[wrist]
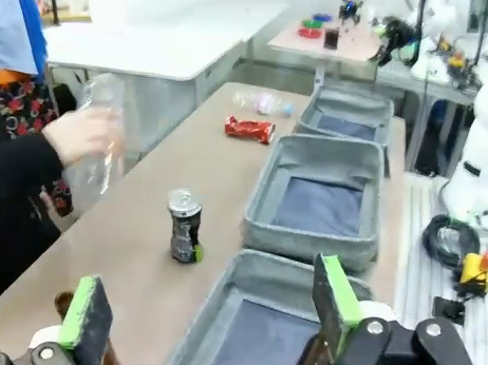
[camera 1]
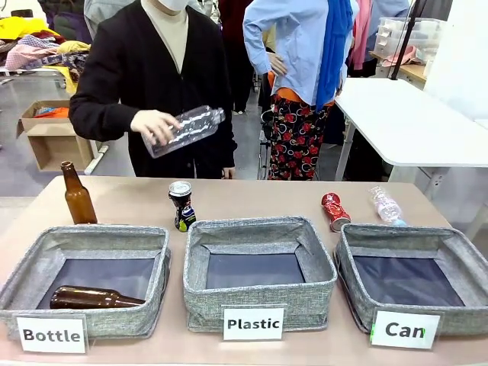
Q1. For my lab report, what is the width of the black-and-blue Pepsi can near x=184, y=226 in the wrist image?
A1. Approx. 0.041 metres

